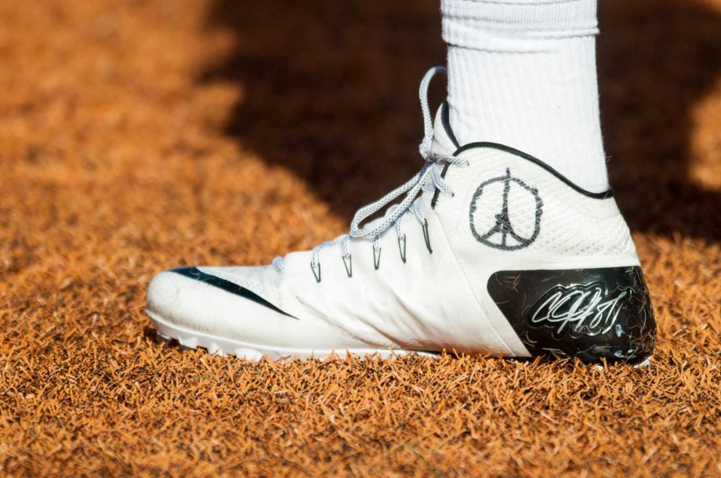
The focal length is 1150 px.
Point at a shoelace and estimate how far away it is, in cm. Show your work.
Pixel: (404, 204)
Opposite edges: (318, 281), (443, 68)
Size in the image = √((443 − 318)² + (281 − 68)²) = 247 px
True size ≈ 15.4 cm
Depth = focal length × true size ÷ size in the image = 1150 × 15.4 ÷ 247 = 71.7 cm
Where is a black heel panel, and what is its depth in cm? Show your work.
Pixel: (579, 312)
Opposite edges: (491, 296), (654, 324)
Size in the image = √((654 − 491)² + (324 − 296)²) = 165 px
True size ≈ 9.8 cm
Depth = focal length × true size ÷ size in the image = 1150 × 9.8 ÷ 165 = 68.3 cm
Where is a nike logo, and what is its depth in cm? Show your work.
Pixel: (226, 286)
Opposite edges: (172, 269), (297, 319)
Size in the image = √((297 − 172)² + (319 − 269)²) = 135 px
True size ≈ 8.8 cm
Depth = focal length × true size ÷ size in the image = 1150 × 8.8 ÷ 135 = 75.0 cm
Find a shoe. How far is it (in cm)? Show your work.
Pixel: (433, 271)
Opposite edges: (147, 306), (633, 248)
Size in the image = √((633 − 147)² + (306 − 248)²) = 489 px
True size ≈ 29.5 cm
Depth = focal length × true size ÷ size in the image = 1150 × 29.5 ÷ 489 = 69.4 cm
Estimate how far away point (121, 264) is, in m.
0.919
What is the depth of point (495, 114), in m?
0.675
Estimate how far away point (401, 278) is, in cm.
70.0
